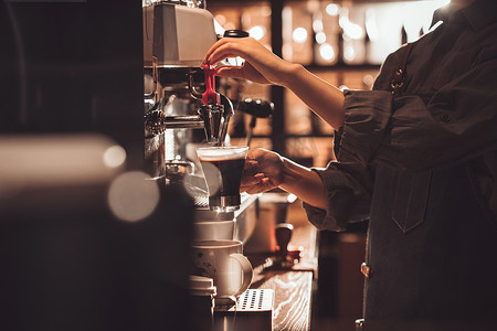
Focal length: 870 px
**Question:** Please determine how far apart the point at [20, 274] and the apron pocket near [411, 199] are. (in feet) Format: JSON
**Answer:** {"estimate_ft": 2.8}

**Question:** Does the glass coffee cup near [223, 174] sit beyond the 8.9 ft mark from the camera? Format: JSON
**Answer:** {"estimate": false}

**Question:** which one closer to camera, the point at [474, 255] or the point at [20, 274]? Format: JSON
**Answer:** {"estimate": "point at [20, 274]"}

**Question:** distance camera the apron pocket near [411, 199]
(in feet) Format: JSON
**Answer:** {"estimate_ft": 5.5}

